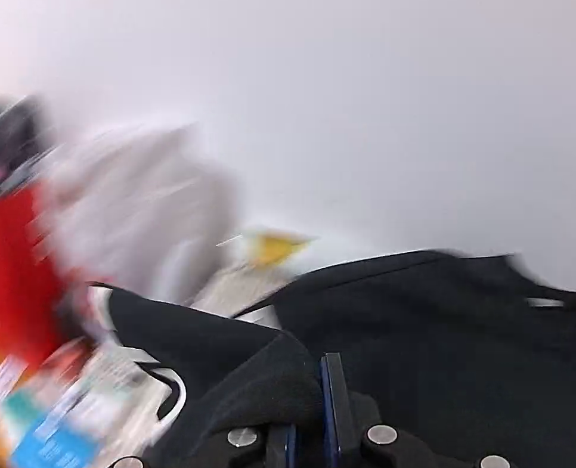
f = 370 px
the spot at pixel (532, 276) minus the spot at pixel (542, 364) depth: 6.0 centimetres
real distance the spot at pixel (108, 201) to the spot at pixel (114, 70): 23.5 centimetres
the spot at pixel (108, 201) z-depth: 38.0 centimetres
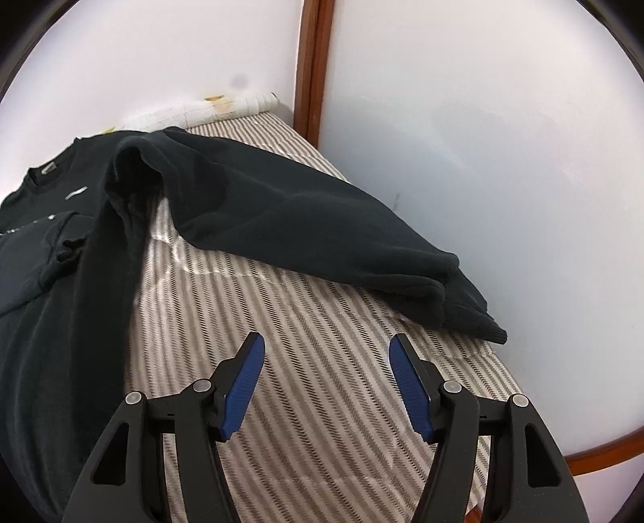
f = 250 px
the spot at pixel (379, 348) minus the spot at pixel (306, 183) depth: -9.2 centimetres
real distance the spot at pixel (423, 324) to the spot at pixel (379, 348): 3.8 centimetres
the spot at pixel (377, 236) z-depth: 19.8 centimetres
